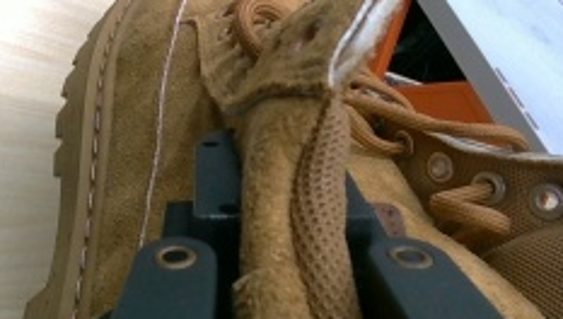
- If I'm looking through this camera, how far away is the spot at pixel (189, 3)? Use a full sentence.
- Seen from the camera, the spot at pixel (189, 3) lies at a depth of 0.165 m.
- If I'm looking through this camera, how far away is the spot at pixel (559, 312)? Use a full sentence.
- Seen from the camera, the spot at pixel (559, 312) lies at a depth of 0.121 m.
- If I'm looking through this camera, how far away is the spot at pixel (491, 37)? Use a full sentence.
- Seen from the camera, the spot at pixel (491, 37) lies at a depth of 0.295 m.
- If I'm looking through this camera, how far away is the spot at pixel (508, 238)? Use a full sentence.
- Seen from the camera, the spot at pixel (508, 238) lies at a depth of 0.147 m.
